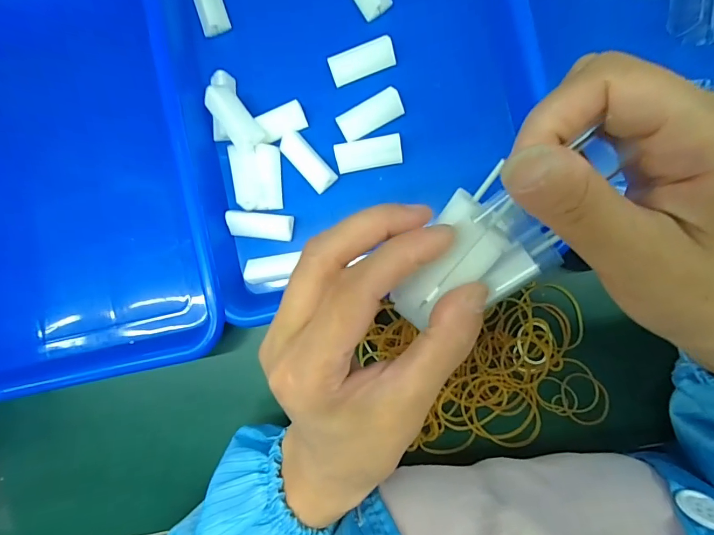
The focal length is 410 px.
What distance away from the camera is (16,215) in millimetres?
376

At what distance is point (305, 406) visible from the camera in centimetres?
14.6

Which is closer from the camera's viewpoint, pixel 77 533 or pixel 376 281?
pixel 376 281

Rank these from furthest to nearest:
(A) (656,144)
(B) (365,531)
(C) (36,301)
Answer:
(C) (36,301) → (B) (365,531) → (A) (656,144)

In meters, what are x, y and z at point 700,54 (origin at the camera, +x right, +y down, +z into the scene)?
(0.228, -0.142, 0.271)

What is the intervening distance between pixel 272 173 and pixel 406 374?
0.191m

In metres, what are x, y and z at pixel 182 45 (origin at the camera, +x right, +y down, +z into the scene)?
(-0.131, -0.167, 0.306)

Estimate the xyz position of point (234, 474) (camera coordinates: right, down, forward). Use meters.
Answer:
(-0.067, 0.114, 0.225)

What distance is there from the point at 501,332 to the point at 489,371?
0.091ft

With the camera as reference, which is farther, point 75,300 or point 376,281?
point 75,300

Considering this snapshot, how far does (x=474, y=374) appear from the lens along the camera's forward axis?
28.1 centimetres

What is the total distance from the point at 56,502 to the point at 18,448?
5.5 cm

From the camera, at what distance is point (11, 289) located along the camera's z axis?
14.51 inches

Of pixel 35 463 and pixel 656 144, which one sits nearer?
pixel 656 144

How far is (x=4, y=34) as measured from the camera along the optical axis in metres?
0.348

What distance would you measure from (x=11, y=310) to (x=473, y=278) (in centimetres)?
41.2

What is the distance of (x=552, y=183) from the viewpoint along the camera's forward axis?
123 millimetres

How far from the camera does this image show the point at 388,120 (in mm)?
287

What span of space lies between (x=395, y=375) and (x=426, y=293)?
3.7 cm

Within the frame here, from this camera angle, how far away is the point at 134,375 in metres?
0.399

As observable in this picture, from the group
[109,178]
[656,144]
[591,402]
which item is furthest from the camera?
[109,178]

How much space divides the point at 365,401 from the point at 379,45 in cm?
24.2

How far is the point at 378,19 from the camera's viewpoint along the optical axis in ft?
0.966
